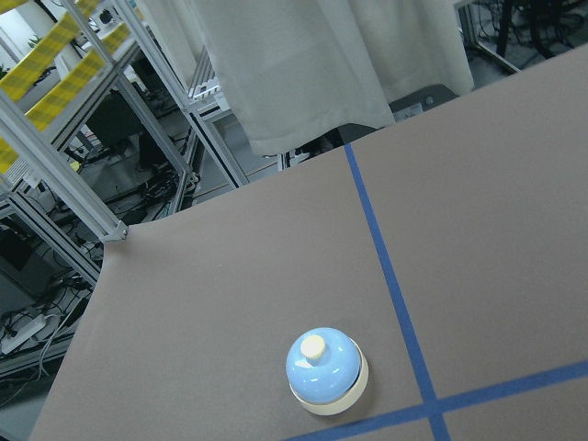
Seen from the camera, the spot at pixel x=417, y=176 lies at a depth of 49.9 centimetres.
Seen from the camera, the spot at pixel x=431, y=212 lies at a depth of 44.7 centimetres.
Seen from the camera, the spot at pixel x=560, y=160 lies at a depth of 42.4 centimetres.
